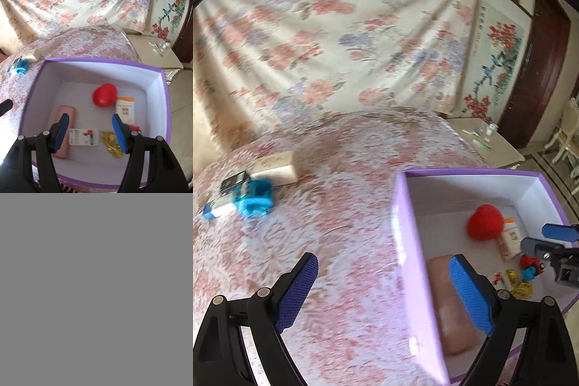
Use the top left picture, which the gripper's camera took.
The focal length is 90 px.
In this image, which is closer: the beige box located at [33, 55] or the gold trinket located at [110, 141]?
I'd say the gold trinket.

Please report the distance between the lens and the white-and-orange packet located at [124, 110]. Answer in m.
0.213 metres from the camera.

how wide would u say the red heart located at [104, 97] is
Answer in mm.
The red heart located at [104, 97]: about 67 millimetres.

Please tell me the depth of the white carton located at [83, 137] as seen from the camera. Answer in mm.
Depth: 188 millimetres.

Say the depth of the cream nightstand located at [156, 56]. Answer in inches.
Close to 23.3 inches.

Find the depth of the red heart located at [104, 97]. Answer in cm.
The depth is 20.8 centimetres.

